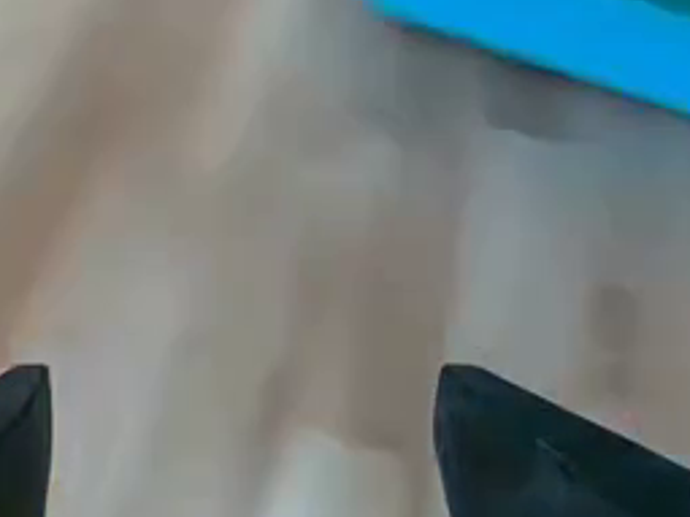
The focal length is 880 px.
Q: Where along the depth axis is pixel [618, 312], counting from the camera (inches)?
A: 12.4 in
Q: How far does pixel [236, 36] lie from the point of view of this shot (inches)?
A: 13.9 in
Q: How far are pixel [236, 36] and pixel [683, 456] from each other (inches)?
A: 8.6 in
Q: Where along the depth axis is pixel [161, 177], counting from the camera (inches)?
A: 12.0 in
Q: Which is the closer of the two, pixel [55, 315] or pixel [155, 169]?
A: Pixel [55, 315]
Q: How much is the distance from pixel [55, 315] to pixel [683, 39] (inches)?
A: 9.2 in
